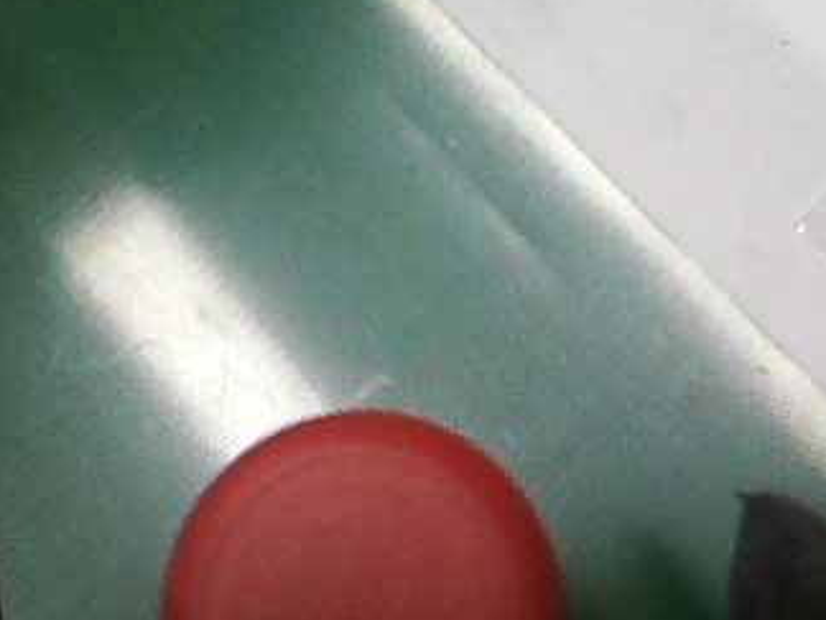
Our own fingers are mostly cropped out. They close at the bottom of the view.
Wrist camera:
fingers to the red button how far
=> 0.9 cm
